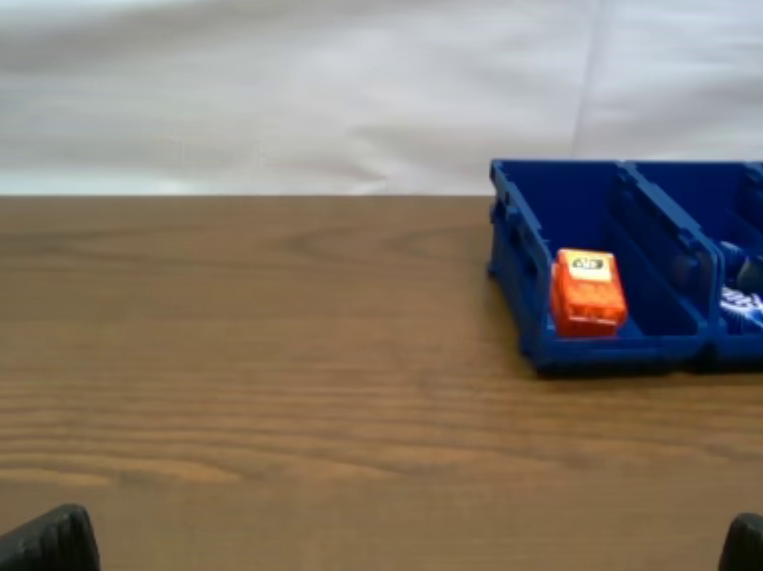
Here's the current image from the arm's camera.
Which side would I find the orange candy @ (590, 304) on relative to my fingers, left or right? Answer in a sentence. Pretty sure it's right.
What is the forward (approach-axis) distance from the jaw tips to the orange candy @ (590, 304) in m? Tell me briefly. Roughly 0.278 m.
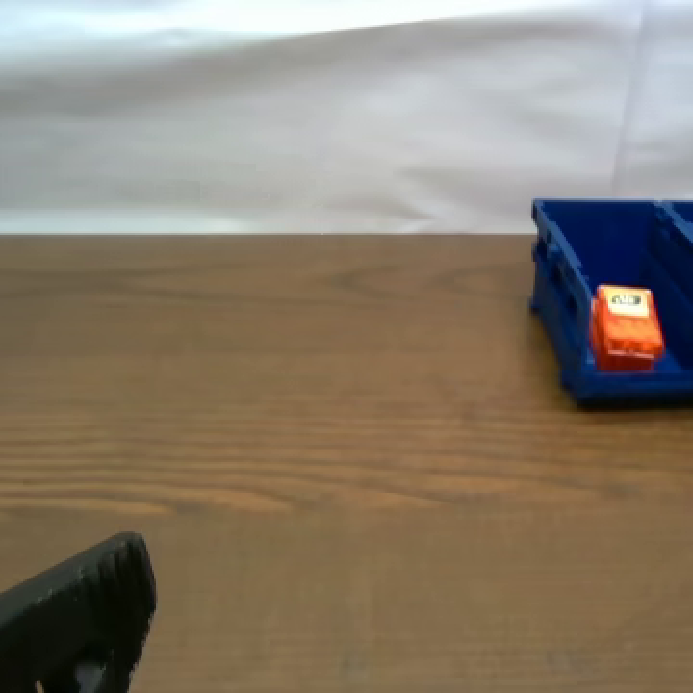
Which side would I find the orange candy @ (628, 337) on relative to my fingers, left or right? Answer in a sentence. Pretty sure it's right.
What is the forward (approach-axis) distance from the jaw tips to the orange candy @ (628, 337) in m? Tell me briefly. Roughly 0.278 m.
